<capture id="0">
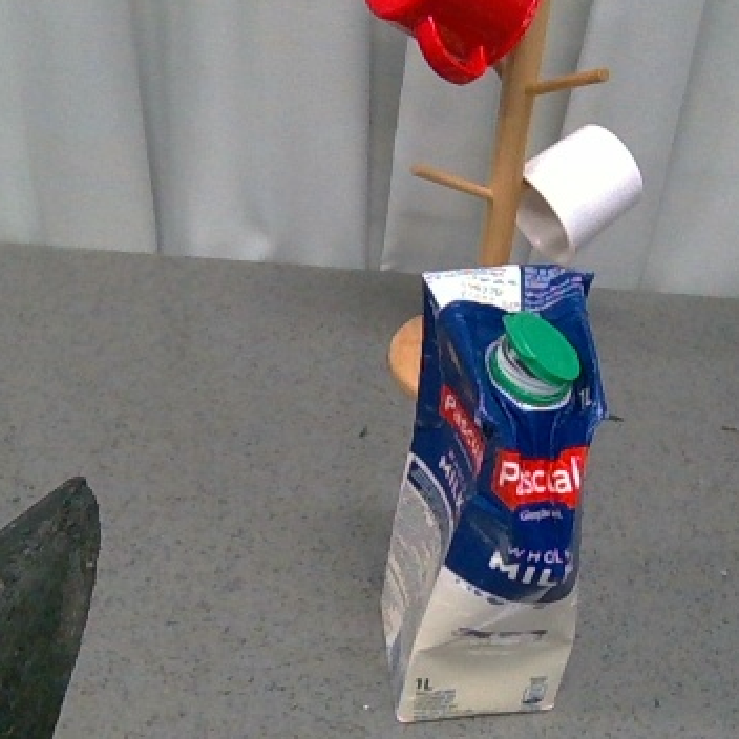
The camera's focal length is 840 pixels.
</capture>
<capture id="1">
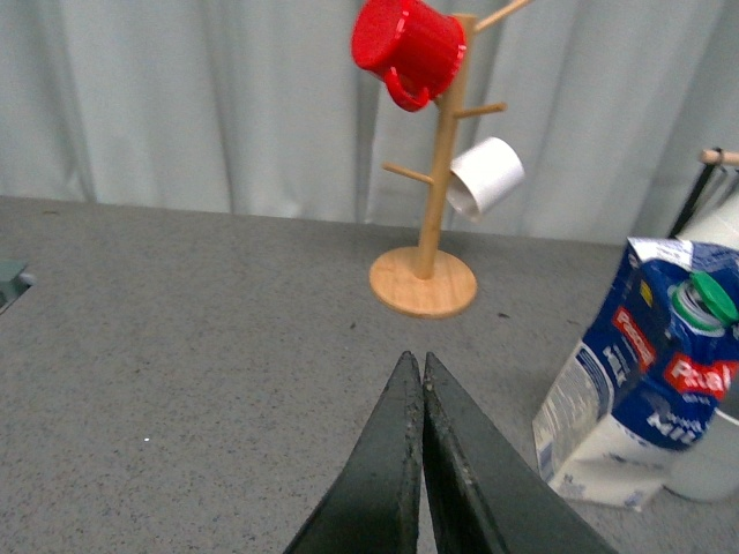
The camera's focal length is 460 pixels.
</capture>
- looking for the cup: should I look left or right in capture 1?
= right
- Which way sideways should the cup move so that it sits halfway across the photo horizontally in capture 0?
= left
